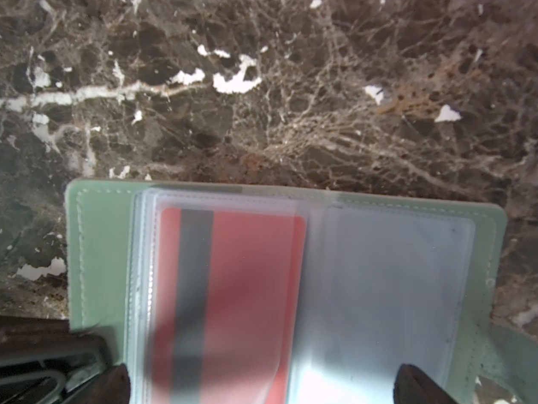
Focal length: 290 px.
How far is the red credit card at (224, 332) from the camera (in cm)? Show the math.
Physical size: about 5.2 cm
Opposite edges: (154, 327), (292, 337)
Size in pixels = sqrt((292 - 154)^2 + (337 - 327)^2) = 138 px
Depth = focal length * physical size / size in pixels = 290 * 5.2 / 138 = 10.9 cm
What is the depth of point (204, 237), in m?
0.098
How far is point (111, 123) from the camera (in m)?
0.137
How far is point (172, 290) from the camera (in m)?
0.098
